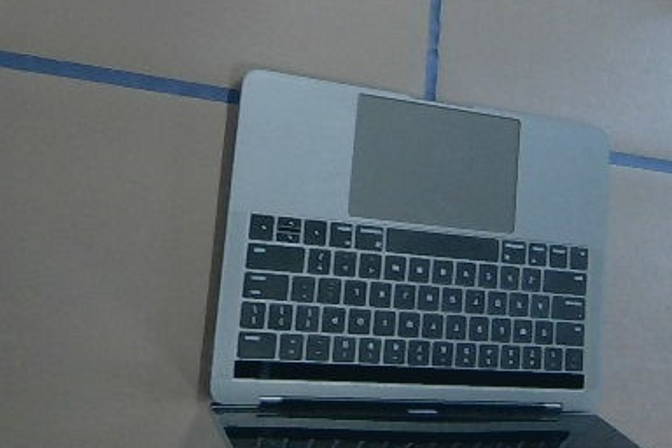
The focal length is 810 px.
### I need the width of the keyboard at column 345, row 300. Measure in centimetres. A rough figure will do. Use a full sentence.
To fit around the keyboard at column 345, row 300, the fingers should spread 10 centimetres.

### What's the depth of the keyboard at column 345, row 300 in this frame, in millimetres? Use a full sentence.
From where the picture was taken, the keyboard at column 345, row 300 is about 537 millimetres away.

